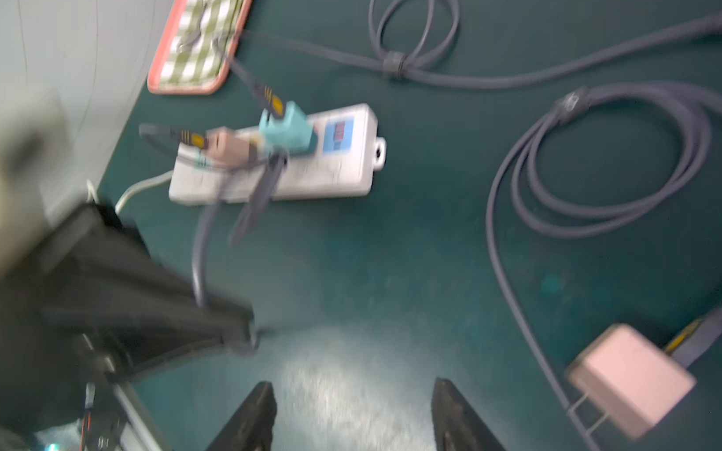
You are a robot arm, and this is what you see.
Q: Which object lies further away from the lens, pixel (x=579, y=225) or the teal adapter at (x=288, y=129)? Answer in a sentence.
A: Out of pixel (x=579, y=225) and the teal adapter at (x=288, y=129), the one further from the camera is the teal adapter at (x=288, y=129).
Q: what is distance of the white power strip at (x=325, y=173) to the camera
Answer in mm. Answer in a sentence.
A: The z-distance from the camera to the white power strip at (x=325, y=173) is 307 mm.
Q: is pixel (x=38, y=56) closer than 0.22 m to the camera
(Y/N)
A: N
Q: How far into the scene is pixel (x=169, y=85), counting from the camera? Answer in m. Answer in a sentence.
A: Pixel (x=169, y=85) has a depth from the camera of 0.521 m.
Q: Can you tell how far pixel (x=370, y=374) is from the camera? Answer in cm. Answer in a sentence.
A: In this image, the depth of pixel (x=370, y=374) is roughly 26.3 cm.
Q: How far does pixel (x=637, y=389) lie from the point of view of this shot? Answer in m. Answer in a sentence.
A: In camera coordinates, pixel (x=637, y=389) has a depth of 0.175 m.
